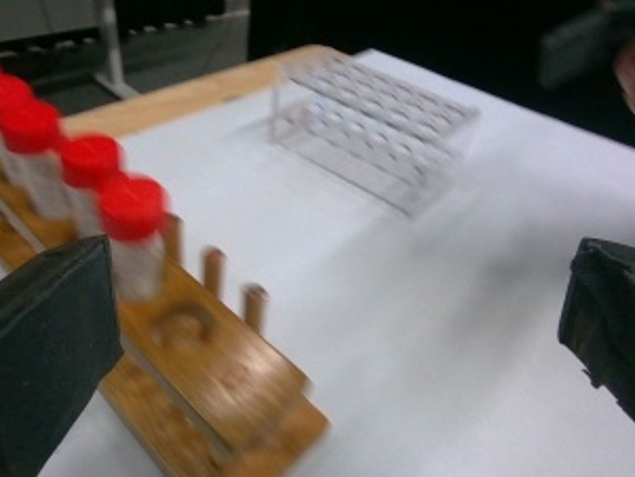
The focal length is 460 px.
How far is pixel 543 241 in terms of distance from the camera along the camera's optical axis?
375 millimetres

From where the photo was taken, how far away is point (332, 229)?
0.35 metres

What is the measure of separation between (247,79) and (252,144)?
19.9cm

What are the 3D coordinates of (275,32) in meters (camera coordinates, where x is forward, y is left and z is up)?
(1.510, 0.141, 0.683)

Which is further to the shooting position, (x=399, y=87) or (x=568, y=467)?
(x=399, y=87)

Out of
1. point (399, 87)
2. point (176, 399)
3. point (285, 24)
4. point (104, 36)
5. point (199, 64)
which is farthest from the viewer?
point (199, 64)

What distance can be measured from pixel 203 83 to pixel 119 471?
1.516 ft

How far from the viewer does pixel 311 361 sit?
10.14 inches

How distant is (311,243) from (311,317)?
0.07 metres

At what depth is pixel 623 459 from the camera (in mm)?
241

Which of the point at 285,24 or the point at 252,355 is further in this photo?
the point at 285,24

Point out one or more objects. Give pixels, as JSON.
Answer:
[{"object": "clear rack", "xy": [376, 121]}]

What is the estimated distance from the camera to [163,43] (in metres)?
2.21

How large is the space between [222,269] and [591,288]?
157 mm

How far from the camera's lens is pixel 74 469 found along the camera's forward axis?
0.20 metres

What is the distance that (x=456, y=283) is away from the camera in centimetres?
32.3

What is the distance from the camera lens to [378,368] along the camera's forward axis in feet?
0.86

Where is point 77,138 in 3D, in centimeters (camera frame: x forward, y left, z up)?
(15.5, 8.4, 3.5)
